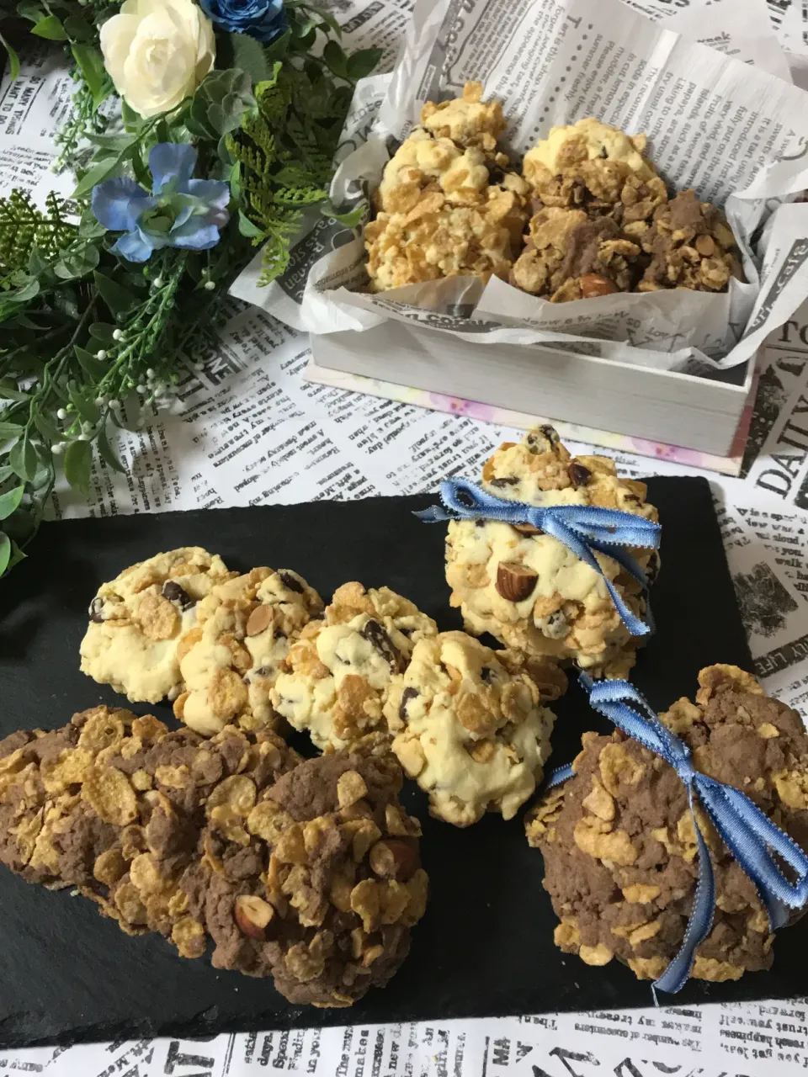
The breadth of the cornflake cookie at (543,565) is about 2.3 in.
Measured across, the cookie on slate at (319,882) comes to 2.6 in.
The pale yellow cookie at (469,727) is approximately 2.0 in in width.
As for the stack of cookie at (550,198) and the blue ribbon bow at (566,530), the farther away is the stack of cookie.
The longest measurement of the stack of cookie at (550,198) is around 4.6 in.
